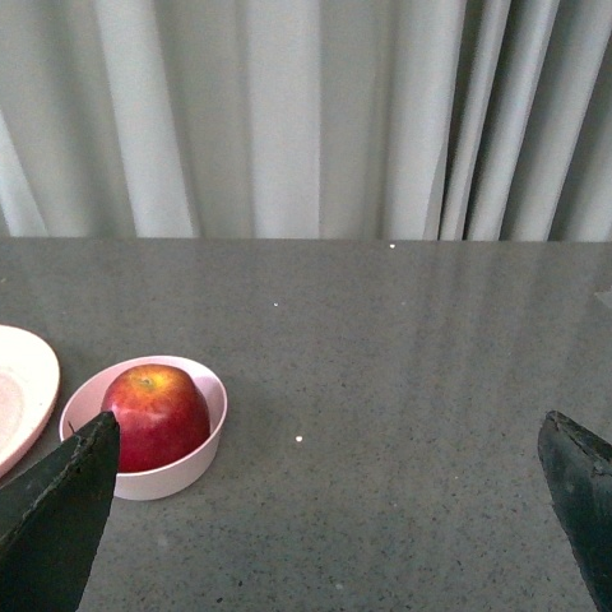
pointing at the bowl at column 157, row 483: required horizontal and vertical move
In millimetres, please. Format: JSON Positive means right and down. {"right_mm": -97, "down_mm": 205}
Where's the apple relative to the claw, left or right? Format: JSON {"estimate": "left"}
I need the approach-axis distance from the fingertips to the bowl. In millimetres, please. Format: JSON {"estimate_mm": 164}
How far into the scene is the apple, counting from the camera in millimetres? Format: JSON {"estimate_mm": 343}
